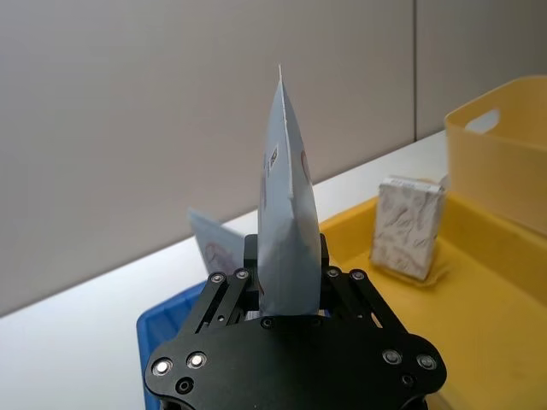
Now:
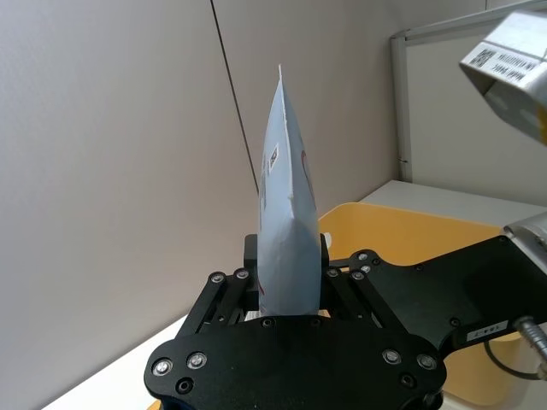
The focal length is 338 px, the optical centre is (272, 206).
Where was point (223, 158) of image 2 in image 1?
[386, 16]
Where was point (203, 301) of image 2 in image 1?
on the gripper
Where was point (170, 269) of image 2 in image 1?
[318, 131]
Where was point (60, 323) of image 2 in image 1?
[226, 160]
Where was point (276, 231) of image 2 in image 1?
moved
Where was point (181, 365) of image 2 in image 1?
on the gripper
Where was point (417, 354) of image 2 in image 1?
on the gripper
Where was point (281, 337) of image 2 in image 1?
on the gripper
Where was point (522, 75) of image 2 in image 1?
out of view
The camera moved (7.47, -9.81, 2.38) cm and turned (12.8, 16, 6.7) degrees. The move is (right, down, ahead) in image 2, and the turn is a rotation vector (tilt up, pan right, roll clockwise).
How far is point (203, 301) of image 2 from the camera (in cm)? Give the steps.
In image 1: it moves with the camera, so can't triangulate
Depth by eye ≈ 13.9 cm
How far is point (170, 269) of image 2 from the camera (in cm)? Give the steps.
In image 1: (318, 131)
Lens distortion: small
With the camera's turn undone = (318, 131) rotated by (-12.8, -16, -6.7) degrees = (218, 209)
Parallax in y = 209 − 269 = -60 px
Pixels from centre = 209 − 206 = 3 px
Depth = (focal length × move down − pixels from centre × move ahead) ÷ parallax = (338 × (-9.81) − 3 × 2.38) ÷ (-60) = (-3315.78 − 7.14) ÷ (-60) = -3322.92 ÷ (-60) = 55.4 cm
